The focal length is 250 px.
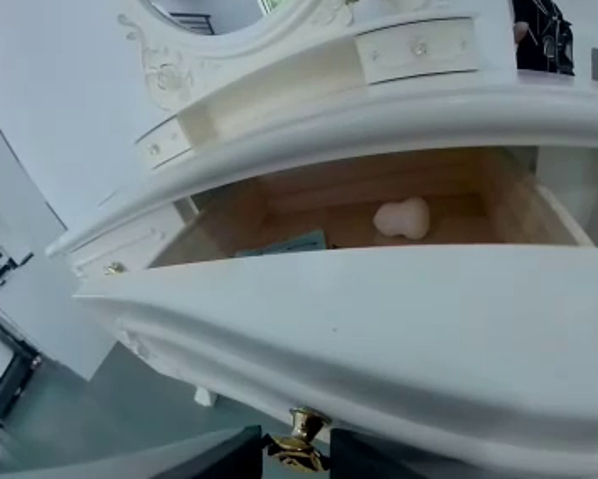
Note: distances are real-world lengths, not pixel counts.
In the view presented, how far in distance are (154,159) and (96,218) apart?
0.32 m

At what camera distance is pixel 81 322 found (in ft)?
3.96

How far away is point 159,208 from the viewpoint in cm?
28.5

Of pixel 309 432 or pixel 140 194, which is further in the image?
pixel 140 194

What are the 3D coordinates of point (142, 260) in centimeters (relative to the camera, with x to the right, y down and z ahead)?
(-23.9, 2.3, 35.4)

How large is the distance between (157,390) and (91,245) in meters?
0.90

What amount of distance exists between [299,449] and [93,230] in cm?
39.9

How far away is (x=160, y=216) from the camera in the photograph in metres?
0.29

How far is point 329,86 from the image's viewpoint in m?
0.48

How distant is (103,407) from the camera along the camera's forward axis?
0.92 metres

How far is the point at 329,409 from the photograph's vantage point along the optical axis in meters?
0.08

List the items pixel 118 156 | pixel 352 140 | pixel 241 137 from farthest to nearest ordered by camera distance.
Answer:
pixel 118 156 → pixel 241 137 → pixel 352 140

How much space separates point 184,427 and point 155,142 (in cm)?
92.6

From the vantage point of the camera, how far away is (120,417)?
840 millimetres

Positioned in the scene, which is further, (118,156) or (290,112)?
(118,156)

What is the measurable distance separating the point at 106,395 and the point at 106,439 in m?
0.28

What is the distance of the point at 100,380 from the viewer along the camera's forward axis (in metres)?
1.11

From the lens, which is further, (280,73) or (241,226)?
(280,73)

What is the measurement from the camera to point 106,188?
2.943 ft

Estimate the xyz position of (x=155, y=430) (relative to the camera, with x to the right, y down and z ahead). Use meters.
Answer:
(-0.579, 0.721, 0.732)

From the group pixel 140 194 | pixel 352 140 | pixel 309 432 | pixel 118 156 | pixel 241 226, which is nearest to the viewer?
pixel 309 432

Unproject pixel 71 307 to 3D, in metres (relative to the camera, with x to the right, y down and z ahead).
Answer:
(-1.361, 0.329, 1.175)

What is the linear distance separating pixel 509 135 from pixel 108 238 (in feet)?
1.51
